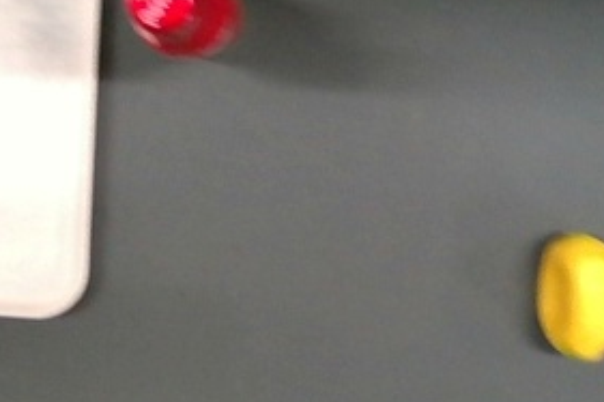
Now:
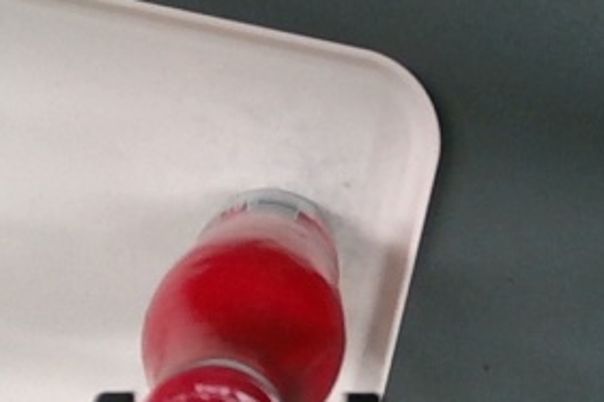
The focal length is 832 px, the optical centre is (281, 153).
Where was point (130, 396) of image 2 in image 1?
on the gripper
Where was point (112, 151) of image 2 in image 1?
out of view
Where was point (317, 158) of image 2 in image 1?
out of view
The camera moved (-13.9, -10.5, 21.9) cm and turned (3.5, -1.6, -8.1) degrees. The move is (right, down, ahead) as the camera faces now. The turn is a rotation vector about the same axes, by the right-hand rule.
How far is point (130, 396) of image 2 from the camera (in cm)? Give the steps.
Match in image 1: it moves with the camera, so can't triangulate
Depth by eye ~ 14.8 cm
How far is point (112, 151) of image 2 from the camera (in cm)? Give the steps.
Match in image 1: out of view, so can't triangulate
Depth by eye ~ 31.9 cm
